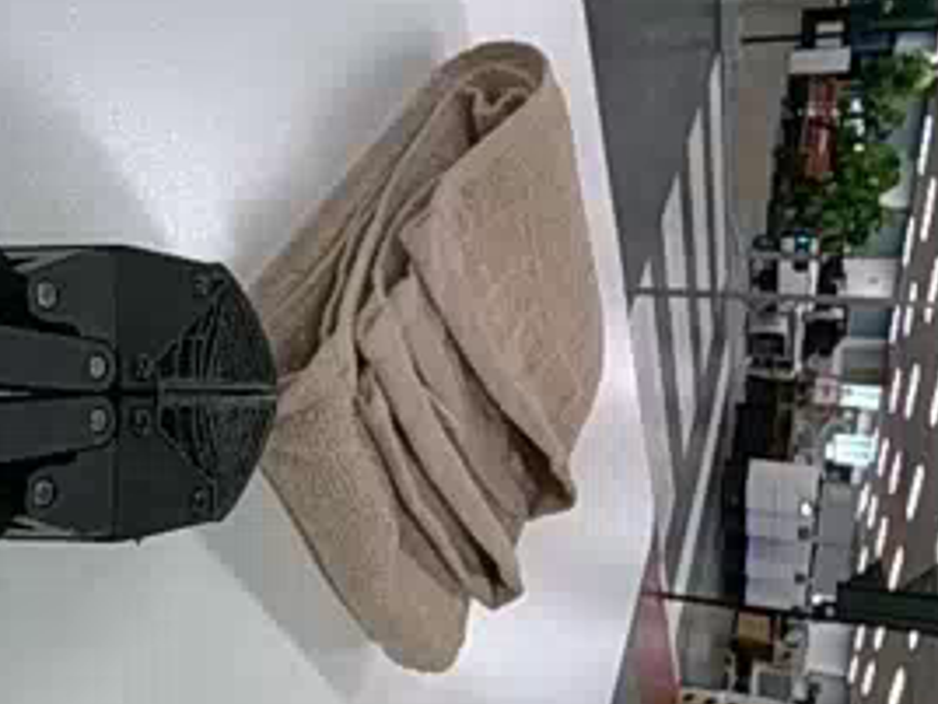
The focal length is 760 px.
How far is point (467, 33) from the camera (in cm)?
37.8
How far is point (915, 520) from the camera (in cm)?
829.5
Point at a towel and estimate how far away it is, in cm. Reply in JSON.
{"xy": [428, 295], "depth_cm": 28.6}
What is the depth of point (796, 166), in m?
7.450
